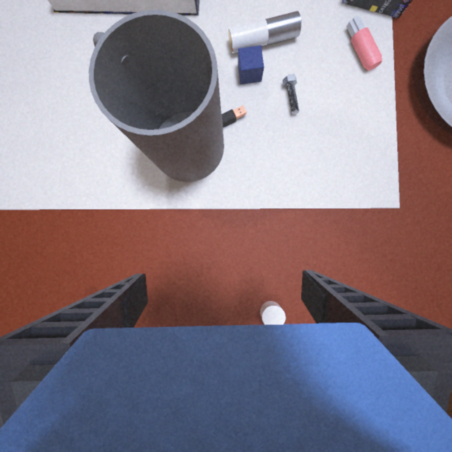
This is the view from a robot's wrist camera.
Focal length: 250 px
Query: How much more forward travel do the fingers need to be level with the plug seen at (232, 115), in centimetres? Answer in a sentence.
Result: The forward offset of the plug seen at (232, 115) from the gripper's fingertips along the tool axis is 14.9 cm.
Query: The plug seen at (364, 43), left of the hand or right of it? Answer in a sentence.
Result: The lateral correction needed for the plug seen at (364, 43) is to the right.
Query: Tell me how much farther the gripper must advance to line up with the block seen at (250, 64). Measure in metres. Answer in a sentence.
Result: Only counting the approach direction, the block seen at (250, 64) is forward of the fingertip plane by 0.150 m.
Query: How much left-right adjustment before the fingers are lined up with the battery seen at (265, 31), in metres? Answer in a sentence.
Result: Lining my fingers up with the battery seen at (265, 31) takes a sideways move of 0.042 m right.
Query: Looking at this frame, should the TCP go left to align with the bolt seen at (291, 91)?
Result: No.
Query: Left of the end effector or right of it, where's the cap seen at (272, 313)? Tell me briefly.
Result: The cap seen at (272, 313) lies to the gripper's right.
